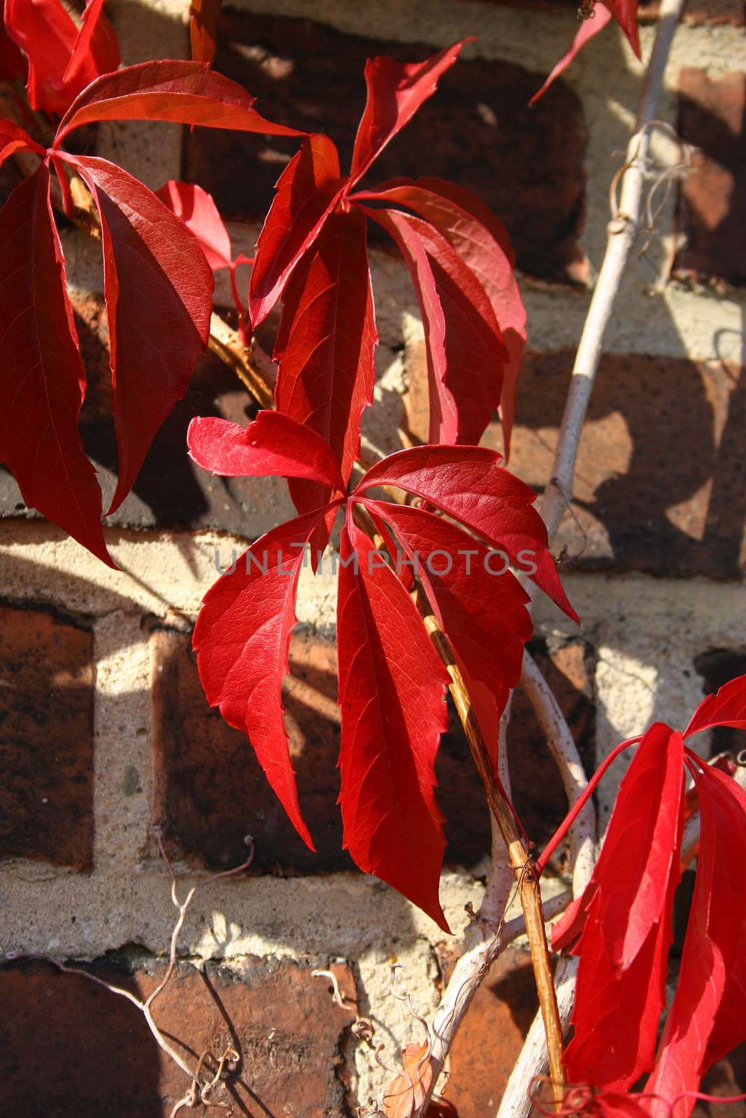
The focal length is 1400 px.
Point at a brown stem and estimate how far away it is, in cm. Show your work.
Location: (514, 850)
Edges: (419, 590), (558, 1100)
Apparent span = √((558 - 419)² + (1100 - 590)²) = 529 px
True span ≈ 11.5 cm
Depth = focal length × true span / apparent span = 1400 × 11.5 / 529 = 30.4 cm
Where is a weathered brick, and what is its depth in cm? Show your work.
Location: (245, 797)
Edges: (158, 771), (587, 743)
Apparent span = √((587 - 158)² + (771 - 743)²) = 430 px
True span ≈ 10.9 cm
Depth = focal length × true span / apparent span = 1400 × 10.9 / 430 = 35.5 cm
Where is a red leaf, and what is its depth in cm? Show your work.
Location: (391, 729)
Edges: (367, 538), (444, 931)
Apparent span = √((444 - 367)² + (931 - 538)²) = 400 px
True span ≈ 8.3 cm
Depth = focal length × true span / apparent span = 1400 × 8.3 / 400 = 29.1 cm
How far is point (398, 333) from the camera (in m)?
0.38
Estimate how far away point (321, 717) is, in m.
0.36
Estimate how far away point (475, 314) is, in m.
0.32
